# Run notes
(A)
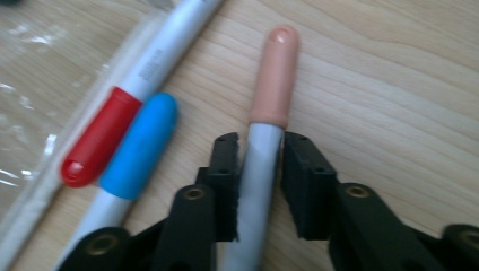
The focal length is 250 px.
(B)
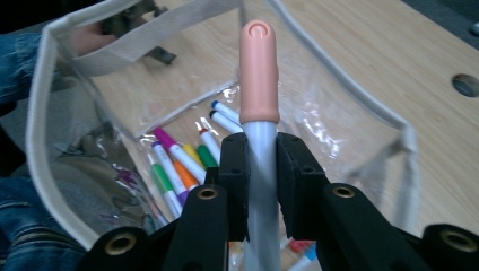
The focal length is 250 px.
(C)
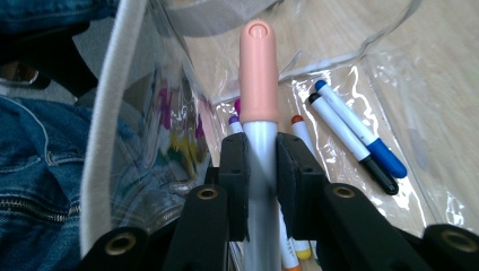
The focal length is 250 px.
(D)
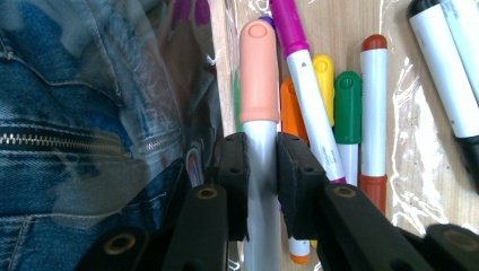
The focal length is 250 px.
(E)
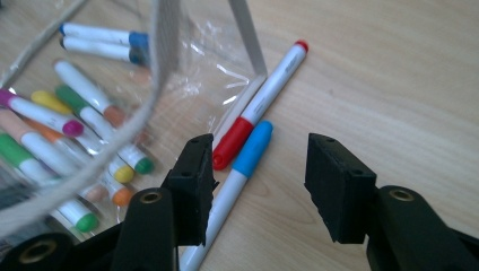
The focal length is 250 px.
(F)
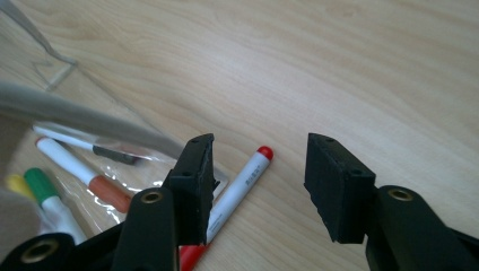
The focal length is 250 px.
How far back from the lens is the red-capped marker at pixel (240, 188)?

approximately 19.8 cm

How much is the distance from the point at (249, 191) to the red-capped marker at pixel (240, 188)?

approximately 1.4 cm

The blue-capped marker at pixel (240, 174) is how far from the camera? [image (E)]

approximately 18.8 cm

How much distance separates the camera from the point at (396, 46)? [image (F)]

approximately 23.3 cm

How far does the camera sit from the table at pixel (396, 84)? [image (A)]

approximately 11.4 cm

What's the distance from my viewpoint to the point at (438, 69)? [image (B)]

approximately 42.2 cm

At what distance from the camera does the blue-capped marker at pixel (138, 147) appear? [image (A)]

approximately 10.2 cm

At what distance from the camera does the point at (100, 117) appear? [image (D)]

approximately 19.7 cm

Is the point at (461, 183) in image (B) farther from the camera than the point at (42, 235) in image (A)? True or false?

true

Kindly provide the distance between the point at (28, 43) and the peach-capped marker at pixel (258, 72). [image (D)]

approximately 16.3 cm

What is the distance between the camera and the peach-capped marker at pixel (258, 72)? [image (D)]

approximately 11.1 cm

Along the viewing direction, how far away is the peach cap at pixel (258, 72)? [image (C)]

approximately 11.1 cm

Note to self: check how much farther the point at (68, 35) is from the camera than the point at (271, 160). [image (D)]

approximately 9.5 cm

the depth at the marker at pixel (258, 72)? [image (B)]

approximately 11.2 cm

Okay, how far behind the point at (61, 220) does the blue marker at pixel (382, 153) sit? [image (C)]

approximately 3.6 cm

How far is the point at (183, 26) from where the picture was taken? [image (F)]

approximately 28.7 cm

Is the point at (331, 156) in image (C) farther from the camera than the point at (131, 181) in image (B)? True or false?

false

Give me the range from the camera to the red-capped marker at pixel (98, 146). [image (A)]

approximately 10.5 cm

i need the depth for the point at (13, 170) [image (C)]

approximately 20.9 cm

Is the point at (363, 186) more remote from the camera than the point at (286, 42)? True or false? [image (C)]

false

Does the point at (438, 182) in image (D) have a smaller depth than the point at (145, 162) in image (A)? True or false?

false

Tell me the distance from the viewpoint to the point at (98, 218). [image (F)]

approximately 22.2 cm

